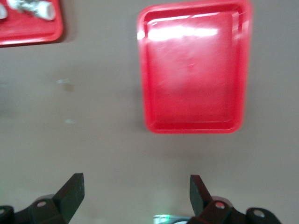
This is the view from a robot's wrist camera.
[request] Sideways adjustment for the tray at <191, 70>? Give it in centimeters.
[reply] right 12.4 cm
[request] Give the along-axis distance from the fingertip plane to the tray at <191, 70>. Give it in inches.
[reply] 13.3 in
